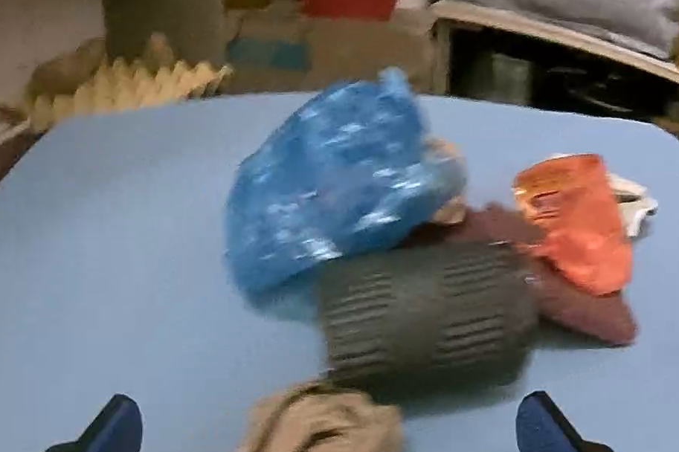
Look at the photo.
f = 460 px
If the orange wrapper seen at <578, 218> stays put, which way does the blue plastic bag seen at <332, 189> go to reach it, right or left? Return JSON.
Answer:
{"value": "right"}
Looking from the dark slotted cylinder seen at <429, 315> in the image, is the orange wrapper seen at <578, 218> up or down? Return JSON.
Answer:
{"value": "up"}
To put the orange wrapper seen at <578, 218> where the dark slotted cylinder seen at <429, 315> is, should it go right or left in the photo? Return JSON.
Answer:
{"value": "left"}
Which way does the dark slotted cylinder seen at <429, 315> have to go in the picture to reach the blue plastic bag seen at <332, 189>? Up or down? Return JSON.
Answer:
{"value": "up"}
